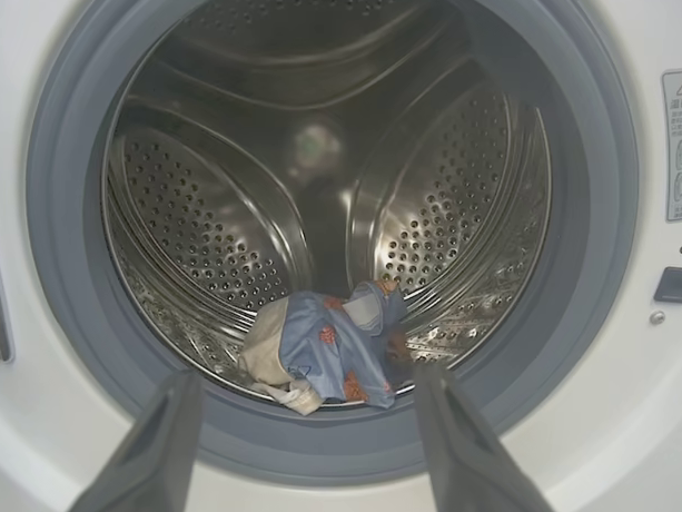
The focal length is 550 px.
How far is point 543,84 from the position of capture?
27.4 cm

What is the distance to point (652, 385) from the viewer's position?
0.340 m

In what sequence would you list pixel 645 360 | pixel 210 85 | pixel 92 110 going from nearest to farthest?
pixel 92 110, pixel 645 360, pixel 210 85

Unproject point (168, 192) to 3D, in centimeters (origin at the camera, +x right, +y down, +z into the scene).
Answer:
(-17.6, -6.5, 55.0)

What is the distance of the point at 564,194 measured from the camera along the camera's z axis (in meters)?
0.310

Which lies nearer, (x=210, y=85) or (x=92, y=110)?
(x=92, y=110)

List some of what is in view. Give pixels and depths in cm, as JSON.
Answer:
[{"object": "drum", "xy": [235, 230], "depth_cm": 56.7}]

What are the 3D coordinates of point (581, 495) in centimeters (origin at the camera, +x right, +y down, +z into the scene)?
(16.1, 16.1, 35.4)

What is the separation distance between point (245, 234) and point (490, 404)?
32.7 centimetres

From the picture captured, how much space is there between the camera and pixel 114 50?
23.9 cm

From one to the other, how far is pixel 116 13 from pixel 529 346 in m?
0.289

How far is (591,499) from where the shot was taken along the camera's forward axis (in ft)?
1.151

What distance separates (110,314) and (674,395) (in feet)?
1.136

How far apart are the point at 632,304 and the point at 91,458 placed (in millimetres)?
340

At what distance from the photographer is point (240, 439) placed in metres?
0.340

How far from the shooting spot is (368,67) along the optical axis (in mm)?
530

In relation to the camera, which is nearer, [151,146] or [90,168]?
[90,168]

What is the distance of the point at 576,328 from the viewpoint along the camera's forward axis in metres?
0.319
